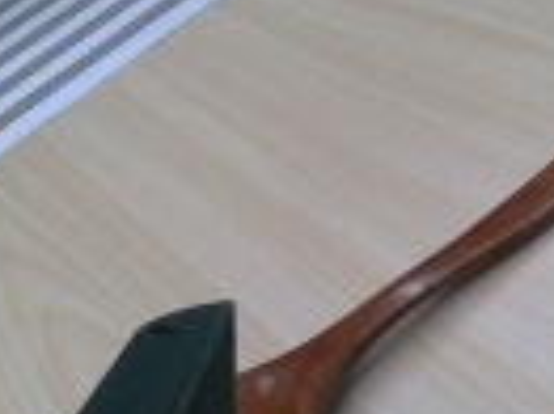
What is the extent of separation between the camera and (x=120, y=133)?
0.32 metres

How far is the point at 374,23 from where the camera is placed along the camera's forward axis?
1.023ft

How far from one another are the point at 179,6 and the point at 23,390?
182 millimetres

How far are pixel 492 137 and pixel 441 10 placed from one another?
7.1 cm

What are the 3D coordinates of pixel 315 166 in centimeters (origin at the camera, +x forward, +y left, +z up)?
(26.7, -1.2, 1.1)

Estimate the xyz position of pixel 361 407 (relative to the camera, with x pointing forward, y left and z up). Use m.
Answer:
(0.198, -0.019, -0.044)

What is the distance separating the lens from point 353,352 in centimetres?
19.9

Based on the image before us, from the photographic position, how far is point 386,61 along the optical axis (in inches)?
11.52

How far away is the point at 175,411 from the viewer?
80mm

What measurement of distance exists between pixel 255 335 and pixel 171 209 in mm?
65

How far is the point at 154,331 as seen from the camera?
99 millimetres

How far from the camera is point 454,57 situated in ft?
0.92

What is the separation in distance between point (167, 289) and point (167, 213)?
1.26 inches

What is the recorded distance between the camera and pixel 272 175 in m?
0.27

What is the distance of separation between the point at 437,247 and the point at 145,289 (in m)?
0.08

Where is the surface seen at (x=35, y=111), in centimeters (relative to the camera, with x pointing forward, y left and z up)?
(35.2, 8.7, 3.4)

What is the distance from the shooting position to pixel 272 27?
0.33m
